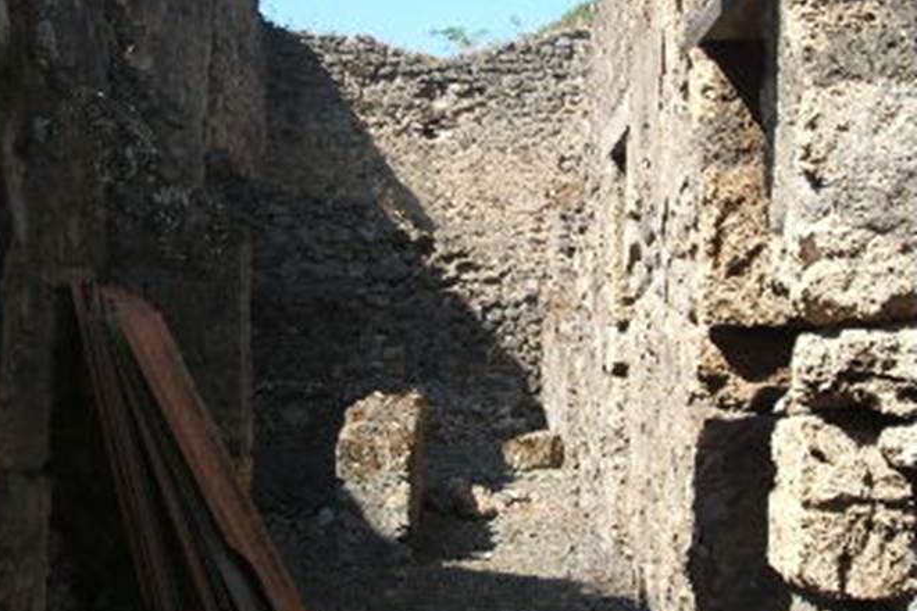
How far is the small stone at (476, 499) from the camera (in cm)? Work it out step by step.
Endpoints: (448, 494), (498, 511)
Real size ~ 36.9 cm
Size in pixels = sqrt((498 - 448)**2 + (511 - 494)**2) = 53 px
Focal length ~ 1590 px
Depth = focal length * real size / size in pixels = 1590 * 36.9 / 53 = 1107.0 cm
